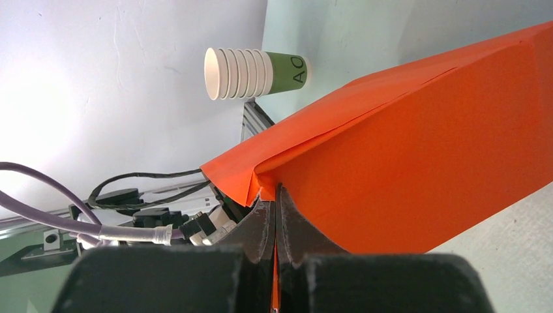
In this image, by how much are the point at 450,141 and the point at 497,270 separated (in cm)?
23.7

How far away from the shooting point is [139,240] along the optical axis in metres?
0.318

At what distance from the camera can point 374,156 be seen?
0.563ft

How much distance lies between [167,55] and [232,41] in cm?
16.8

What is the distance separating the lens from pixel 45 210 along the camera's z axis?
0.787m

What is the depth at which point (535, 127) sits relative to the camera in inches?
8.10

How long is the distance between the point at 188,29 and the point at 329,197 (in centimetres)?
64.6

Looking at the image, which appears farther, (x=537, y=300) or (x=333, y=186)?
(x=537, y=300)

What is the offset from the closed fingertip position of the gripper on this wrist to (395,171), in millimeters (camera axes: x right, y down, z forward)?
(76, -8, 29)

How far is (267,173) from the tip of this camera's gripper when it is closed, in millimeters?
11

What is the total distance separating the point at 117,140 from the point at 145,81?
0.182 m

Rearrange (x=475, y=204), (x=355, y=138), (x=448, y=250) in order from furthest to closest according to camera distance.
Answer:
(x=448, y=250)
(x=475, y=204)
(x=355, y=138)

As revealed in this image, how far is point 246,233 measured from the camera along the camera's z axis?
83 millimetres

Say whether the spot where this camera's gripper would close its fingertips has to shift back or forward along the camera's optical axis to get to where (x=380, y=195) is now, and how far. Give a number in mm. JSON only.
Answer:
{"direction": "forward", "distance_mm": 29}

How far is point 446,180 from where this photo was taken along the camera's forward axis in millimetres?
191

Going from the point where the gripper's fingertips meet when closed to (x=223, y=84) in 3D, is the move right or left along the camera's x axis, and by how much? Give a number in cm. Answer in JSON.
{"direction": "left", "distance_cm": 9.1}

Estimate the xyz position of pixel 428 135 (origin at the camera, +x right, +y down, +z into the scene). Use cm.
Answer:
(9.6, -1.3, 18.0)

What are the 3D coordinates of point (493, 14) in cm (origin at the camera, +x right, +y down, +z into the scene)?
(21.7, -14.3, 28.1)

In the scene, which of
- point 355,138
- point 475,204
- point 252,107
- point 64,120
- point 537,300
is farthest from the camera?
point 252,107

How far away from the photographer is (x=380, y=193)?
178mm

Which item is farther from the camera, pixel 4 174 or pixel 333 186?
pixel 4 174

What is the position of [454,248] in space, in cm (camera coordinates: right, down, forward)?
(22.7, 11.8, 35.9)

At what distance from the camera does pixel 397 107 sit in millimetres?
170

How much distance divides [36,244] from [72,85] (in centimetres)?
48.5

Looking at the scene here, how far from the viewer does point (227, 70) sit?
1.522ft

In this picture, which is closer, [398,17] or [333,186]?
[333,186]

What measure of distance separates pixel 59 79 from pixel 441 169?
0.739 meters
